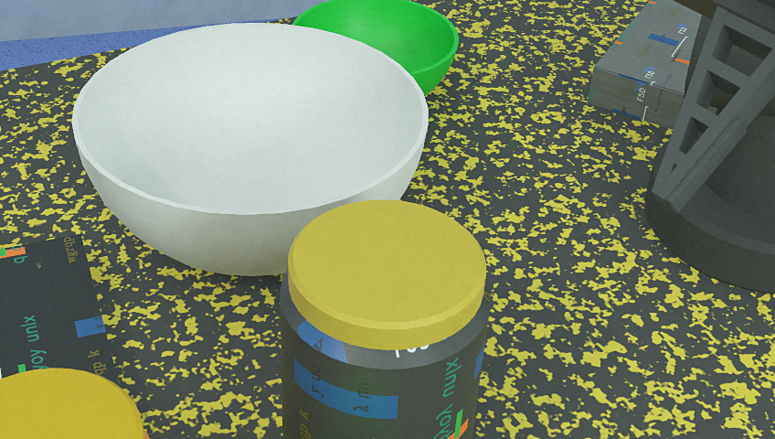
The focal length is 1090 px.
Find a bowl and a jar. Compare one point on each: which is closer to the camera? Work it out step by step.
Bowl: pixel (246, 138), depth: about 68.7 cm
Jar: pixel (382, 325), depth: about 41.6 cm
Compare the depths: 41.6 < 68.7
Closer to the camera: jar
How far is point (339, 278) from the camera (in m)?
0.43
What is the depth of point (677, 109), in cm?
74.1
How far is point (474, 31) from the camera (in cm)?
84.9
